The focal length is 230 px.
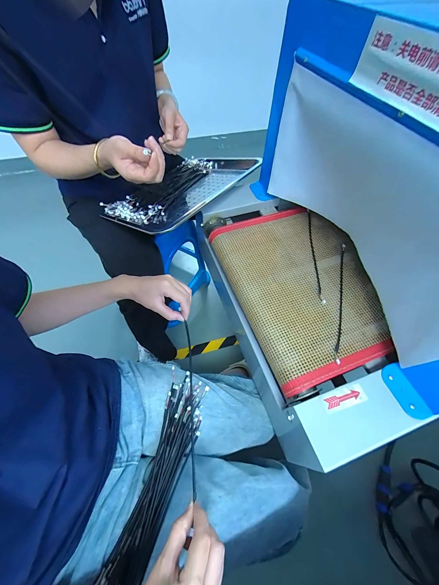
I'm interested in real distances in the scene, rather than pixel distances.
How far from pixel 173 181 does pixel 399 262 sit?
581 millimetres

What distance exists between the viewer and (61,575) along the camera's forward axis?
11.14 inches

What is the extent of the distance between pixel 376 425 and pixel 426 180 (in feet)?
1.102

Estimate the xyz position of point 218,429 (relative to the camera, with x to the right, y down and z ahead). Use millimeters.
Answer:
(-2, 264, 445)

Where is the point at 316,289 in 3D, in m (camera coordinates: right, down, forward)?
(0.198, -0.007, 0.475)

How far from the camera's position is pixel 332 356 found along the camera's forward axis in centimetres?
39.5

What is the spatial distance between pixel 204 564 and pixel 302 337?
0.312 m

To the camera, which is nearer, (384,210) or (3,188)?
(384,210)

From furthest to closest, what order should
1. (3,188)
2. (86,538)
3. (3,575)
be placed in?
(3,188), (86,538), (3,575)

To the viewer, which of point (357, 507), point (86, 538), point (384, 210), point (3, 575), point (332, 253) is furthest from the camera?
point (357, 507)

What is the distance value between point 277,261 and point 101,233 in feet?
1.539

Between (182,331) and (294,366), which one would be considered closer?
(294,366)

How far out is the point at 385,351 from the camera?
404 mm

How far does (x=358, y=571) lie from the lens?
0.674 metres

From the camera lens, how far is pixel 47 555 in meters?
0.257

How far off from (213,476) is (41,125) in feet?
2.531

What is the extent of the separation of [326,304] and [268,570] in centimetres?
89.1

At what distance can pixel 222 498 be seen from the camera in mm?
362

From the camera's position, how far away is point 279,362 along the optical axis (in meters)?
0.401

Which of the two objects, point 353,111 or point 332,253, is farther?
point 332,253

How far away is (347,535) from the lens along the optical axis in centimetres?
73.8

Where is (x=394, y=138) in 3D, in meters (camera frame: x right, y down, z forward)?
(0.224, -0.197, 0.297)

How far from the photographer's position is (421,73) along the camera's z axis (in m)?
0.248
